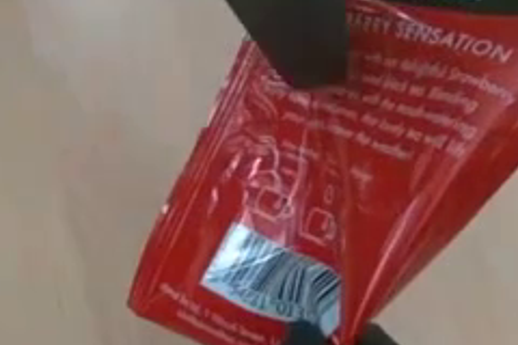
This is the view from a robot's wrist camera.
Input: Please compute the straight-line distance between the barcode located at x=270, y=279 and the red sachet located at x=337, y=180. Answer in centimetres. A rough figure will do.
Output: Looks like 2 centimetres.
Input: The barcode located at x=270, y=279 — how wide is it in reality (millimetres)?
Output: 10 millimetres wide.
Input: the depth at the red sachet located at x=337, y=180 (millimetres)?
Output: Around 103 millimetres.
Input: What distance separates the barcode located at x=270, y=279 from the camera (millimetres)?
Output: 108 millimetres from the camera.
